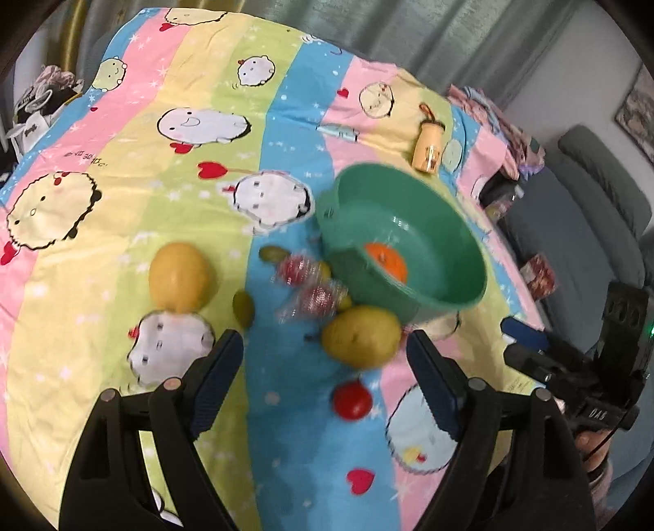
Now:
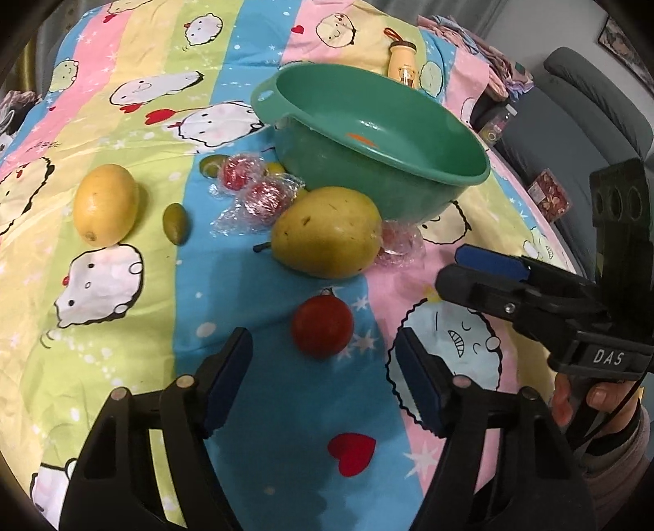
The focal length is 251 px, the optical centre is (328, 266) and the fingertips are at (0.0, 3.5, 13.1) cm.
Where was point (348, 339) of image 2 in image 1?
[367, 412]
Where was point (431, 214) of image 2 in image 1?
[436, 317]
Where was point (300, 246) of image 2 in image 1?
[346, 349]
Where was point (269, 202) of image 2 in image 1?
[322, 304]
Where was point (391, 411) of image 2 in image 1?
[386, 456]
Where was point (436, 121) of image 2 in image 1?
[452, 231]
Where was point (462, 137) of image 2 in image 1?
[470, 249]
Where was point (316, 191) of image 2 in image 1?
[360, 308]
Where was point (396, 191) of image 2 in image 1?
[414, 312]
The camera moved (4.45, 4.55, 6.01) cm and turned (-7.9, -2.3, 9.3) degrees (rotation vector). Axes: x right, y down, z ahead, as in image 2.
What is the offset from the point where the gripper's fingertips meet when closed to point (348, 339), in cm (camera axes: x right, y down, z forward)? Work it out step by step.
Match in image 1: (367, 412)
Lens distortion: too large to triangulate
Depth ≈ 12.4 cm
Right of the camera = (x - centre x) · depth / focal length = (348 - 328) · 12.4 / 251 = 1.0 cm
Down from the camera = (y - centre y) · depth / focal length = (339 - 266) · 12.4 / 251 = 3.6 cm
From the fingertips = (right, down, depth) - fingertips = (1.0, 3.6, 12.4) - (0.0, 3.5, 13.1) = (1.0, 0.1, -0.7) cm
Between the fingers? yes
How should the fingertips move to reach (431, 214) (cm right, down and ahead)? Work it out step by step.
Match in image 1: (436, 317)
Lens distortion: too large to triangulate
Depth ≈ 19.1 cm
Right of the camera ≈ 8.5 cm
Down from the camera ≈ -4.3 cm
From the fingertips = (right, down, depth) - fingertips = (8.5, -4.3, 19.1) - (0.0, 3.5, 13.1) = (8.5, -7.8, 6.0) cm
Between the fingers? no
